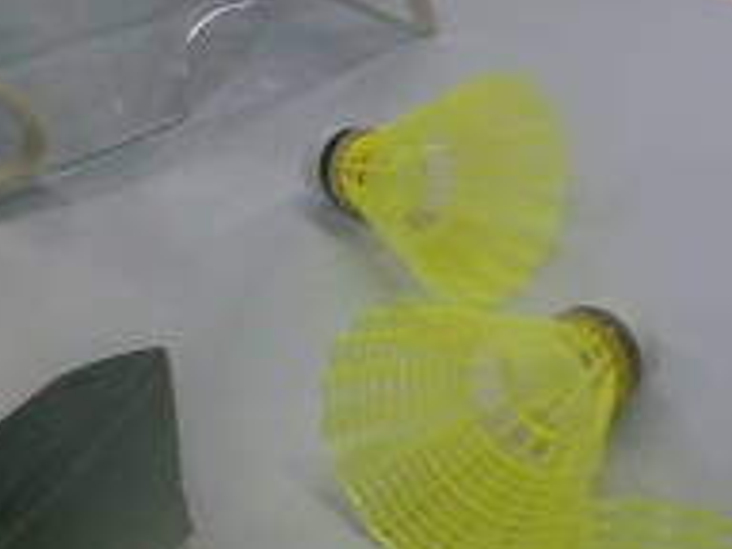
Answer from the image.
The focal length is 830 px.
Which is nearer to us in this shot, the spot at pixel <325, 402> or the spot at pixel <627, 85>?
the spot at pixel <325, 402>
Estimate the extra distance from the camera to the spot at pixel <40, 17> compared with the spot at pixel <17, 287>. (in cm) Roughly is fine.
16 centimetres
The spot at pixel <722, 9> and the spot at pixel <718, 184>: which of them is farther from the lens?
the spot at pixel <722, 9>
How far back from the lens is the spot at pixel <284, 188>, in cm? Roughly is fine.
29 centimetres
Tell me the distance between the spot at pixel <722, 9> and the spot at pixel <40, 17>. (in cm) Roughly is fine.
32 centimetres
Report the point-to-point distance between the spot at pixel <325, 402> and the spot at pixel <284, 188>. (in cm) Roughly is fine.
13 centimetres
How far is it from the spot at pixel <627, 85> over to the spot at pixel <718, 184>, in cm? Roughly is fine.
7 centimetres
